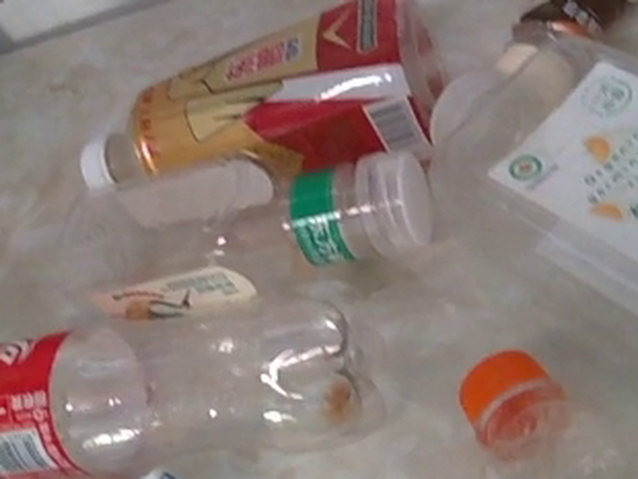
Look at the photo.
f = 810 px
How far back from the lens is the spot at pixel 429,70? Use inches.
13.9 in.
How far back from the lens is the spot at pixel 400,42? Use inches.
13.0 in.
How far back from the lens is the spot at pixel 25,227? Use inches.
19.0 in.
